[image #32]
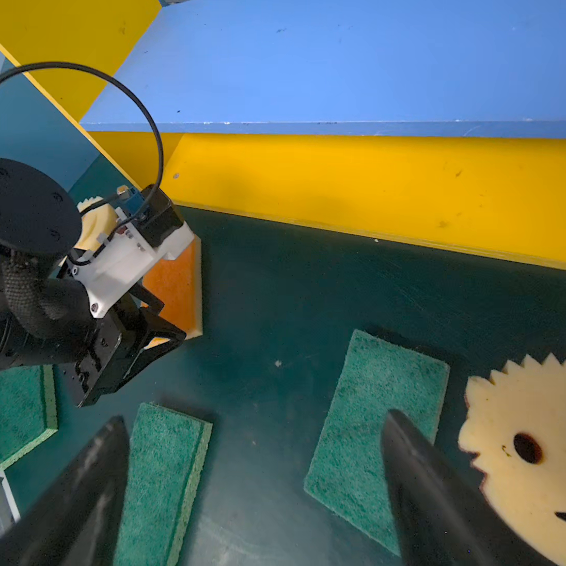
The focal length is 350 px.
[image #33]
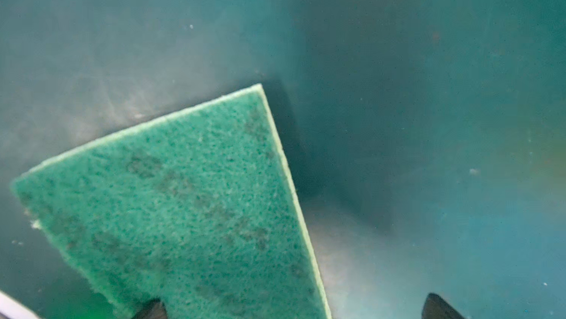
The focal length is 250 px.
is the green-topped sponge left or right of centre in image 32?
Right.
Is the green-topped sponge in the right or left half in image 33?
Left.
